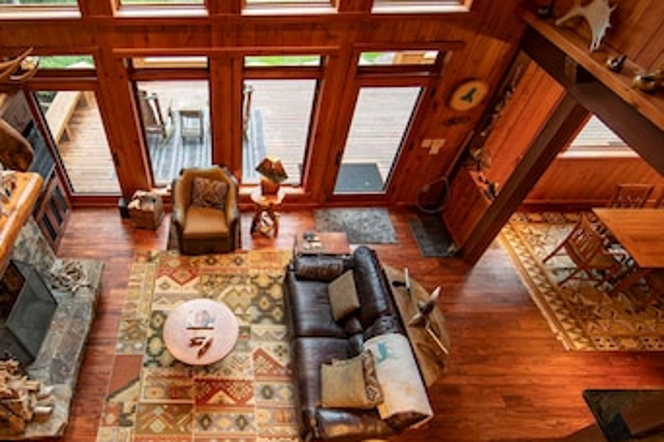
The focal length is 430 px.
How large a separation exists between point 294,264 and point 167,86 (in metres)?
4.34

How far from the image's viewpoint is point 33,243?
4186mm

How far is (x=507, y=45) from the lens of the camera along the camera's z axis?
19.2ft

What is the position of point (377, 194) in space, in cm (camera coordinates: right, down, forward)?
(56, -34, 701)

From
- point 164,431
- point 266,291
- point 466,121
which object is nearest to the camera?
point 164,431

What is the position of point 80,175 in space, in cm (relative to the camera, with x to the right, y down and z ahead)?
(-395, -74, 603)

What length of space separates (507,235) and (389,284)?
3.02 metres

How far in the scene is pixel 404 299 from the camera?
4558mm

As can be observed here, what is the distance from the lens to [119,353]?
4.29 m

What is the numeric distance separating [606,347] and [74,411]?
604cm

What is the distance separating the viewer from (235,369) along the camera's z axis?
14.6ft

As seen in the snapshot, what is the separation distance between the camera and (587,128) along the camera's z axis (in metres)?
7.48

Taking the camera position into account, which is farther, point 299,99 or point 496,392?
point 299,99

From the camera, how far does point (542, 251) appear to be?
6924 millimetres

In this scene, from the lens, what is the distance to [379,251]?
6374 millimetres

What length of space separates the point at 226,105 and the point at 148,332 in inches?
118

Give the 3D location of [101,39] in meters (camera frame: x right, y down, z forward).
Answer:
(-2.55, -1.99, 4.45)

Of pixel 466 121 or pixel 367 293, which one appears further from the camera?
pixel 466 121

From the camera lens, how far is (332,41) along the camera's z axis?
5.17 meters

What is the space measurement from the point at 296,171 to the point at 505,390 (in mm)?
4096

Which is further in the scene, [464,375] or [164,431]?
[464,375]

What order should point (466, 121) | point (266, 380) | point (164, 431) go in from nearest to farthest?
point (164, 431)
point (266, 380)
point (466, 121)

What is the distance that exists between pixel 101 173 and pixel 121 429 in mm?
4083
